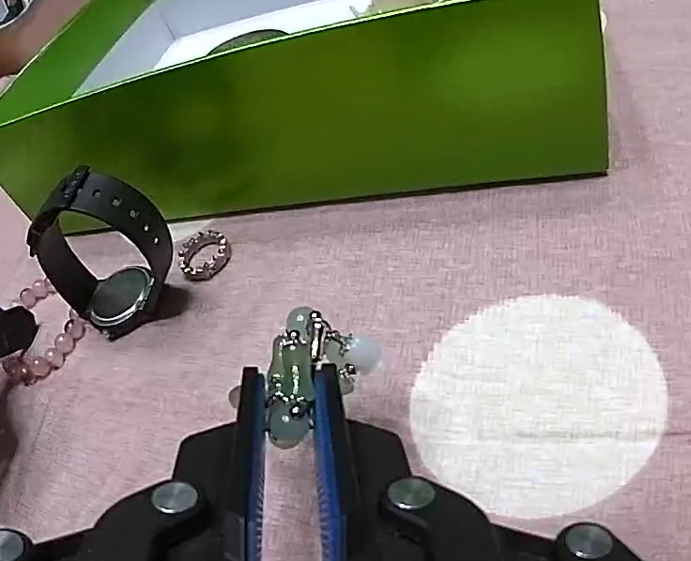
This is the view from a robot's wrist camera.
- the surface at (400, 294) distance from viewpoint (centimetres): 19
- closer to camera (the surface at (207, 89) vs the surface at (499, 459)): surface at (499, 459)
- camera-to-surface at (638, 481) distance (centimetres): 13
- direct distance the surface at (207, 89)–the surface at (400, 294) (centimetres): 10
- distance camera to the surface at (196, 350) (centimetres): 20
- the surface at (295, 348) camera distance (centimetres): 13
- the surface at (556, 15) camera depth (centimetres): 15
